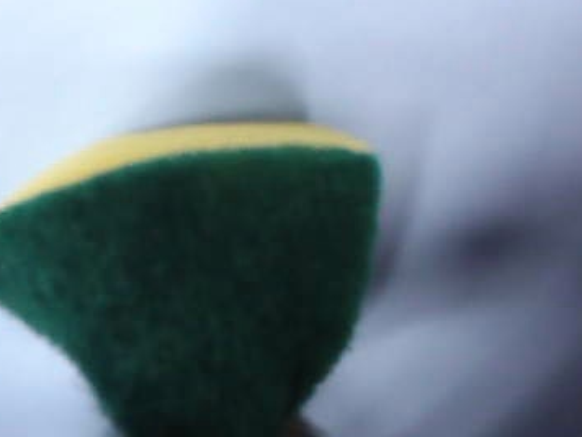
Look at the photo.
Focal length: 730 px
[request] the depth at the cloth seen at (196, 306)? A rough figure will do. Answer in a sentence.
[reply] The cloth seen at (196, 306) is at a depth of 9 centimeters.
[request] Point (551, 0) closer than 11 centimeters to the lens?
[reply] no
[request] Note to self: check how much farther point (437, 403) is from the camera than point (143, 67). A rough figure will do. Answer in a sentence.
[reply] The depth gap between point (143, 67) and the farther point (437, 403) is 4 centimeters.
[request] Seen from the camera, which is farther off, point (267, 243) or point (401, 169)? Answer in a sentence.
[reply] In this photo, of point (267, 243) and point (401, 169), the more distant one is point (401, 169).
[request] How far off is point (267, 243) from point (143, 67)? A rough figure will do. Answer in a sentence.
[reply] The distance of point (143, 67) from point (267, 243) is about 5 centimeters.
